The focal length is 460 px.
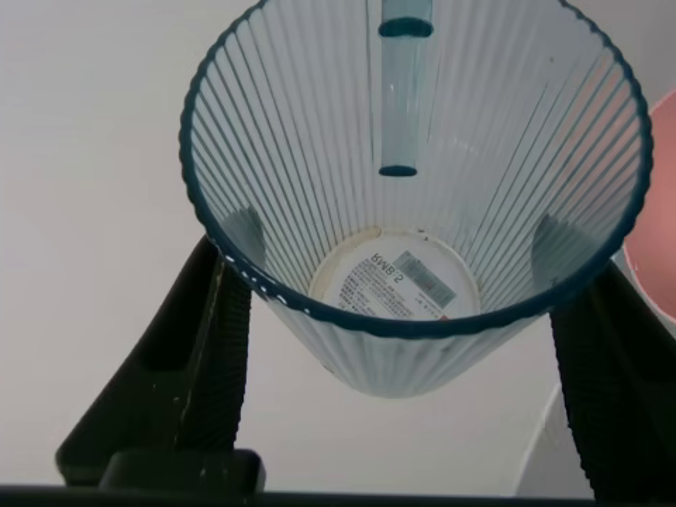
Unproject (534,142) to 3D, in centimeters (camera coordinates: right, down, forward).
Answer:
(5.0, -2.8, 11.4)

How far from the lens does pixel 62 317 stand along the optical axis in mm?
494

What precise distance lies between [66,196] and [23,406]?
30.3 centimetres

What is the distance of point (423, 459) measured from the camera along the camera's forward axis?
2.148 feet

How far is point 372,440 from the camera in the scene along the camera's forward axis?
62.5 centimetres

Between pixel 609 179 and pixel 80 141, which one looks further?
pixel 80 141

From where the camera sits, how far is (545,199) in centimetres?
11.1

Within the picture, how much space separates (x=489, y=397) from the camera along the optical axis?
58.9cm

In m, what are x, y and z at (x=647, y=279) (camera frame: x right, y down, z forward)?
(0.223, 0.019, 0.316)

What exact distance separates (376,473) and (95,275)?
472 millimetres

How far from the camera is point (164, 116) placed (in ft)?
1.27

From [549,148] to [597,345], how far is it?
1.96 inches

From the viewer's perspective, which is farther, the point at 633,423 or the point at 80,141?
the point at 80,141

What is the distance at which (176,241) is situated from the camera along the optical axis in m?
0.45

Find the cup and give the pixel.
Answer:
(416,211)

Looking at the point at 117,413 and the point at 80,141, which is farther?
the point at 80,141

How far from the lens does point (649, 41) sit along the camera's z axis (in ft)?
1.11

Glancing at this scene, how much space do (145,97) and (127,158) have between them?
5.7cm
